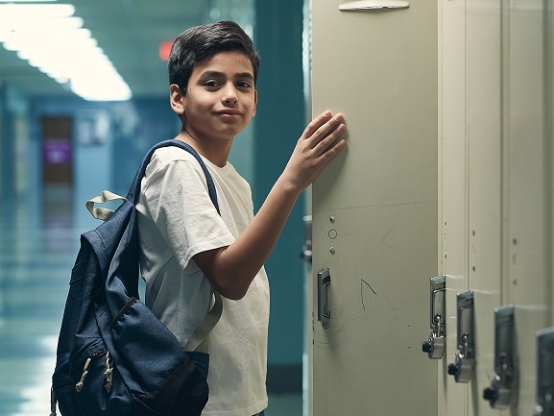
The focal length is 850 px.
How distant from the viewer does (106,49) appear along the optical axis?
55.5 ft

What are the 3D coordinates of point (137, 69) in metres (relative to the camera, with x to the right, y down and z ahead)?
(-3.43, -3.41, 21.13)

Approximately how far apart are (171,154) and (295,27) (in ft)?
13.1

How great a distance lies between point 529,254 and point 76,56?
59.0ft

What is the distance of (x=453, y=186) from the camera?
1.90m

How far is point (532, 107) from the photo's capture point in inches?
51.1

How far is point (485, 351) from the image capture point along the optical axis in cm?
162

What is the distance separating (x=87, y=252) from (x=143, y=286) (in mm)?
7183

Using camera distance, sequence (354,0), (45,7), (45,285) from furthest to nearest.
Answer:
1. (45,7)
2. (45,285)
3. (354,0)

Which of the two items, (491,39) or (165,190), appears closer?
(491,39)

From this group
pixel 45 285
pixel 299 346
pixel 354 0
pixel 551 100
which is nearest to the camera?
pixel 551 100

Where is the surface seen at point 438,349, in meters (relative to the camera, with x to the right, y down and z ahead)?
(0.38, 0.33, 2.01)

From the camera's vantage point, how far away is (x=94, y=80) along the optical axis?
2499 centimetres

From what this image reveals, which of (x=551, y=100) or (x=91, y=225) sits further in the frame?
(x=91, y=225)

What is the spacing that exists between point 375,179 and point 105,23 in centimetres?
1188

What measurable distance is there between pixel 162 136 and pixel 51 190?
4.93 meters

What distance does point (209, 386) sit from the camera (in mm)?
1850

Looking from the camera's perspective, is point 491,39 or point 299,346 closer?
point 491,39

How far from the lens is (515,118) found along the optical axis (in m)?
1.39

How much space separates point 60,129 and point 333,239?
40.3m

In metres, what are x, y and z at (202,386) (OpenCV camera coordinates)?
(-0.15, 0.36, 1.74)

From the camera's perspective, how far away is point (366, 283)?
222 cm

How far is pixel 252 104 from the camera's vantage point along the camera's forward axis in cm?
203
